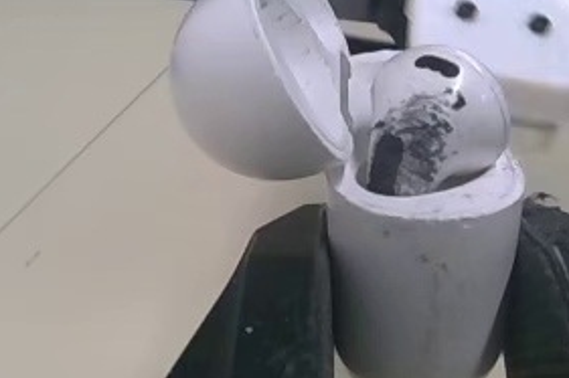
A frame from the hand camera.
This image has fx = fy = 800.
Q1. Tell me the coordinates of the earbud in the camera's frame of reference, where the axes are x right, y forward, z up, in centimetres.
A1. (0.9, 8.1, 0.4)

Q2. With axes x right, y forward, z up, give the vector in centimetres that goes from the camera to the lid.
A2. (-0.9, 7.9, 1.0)

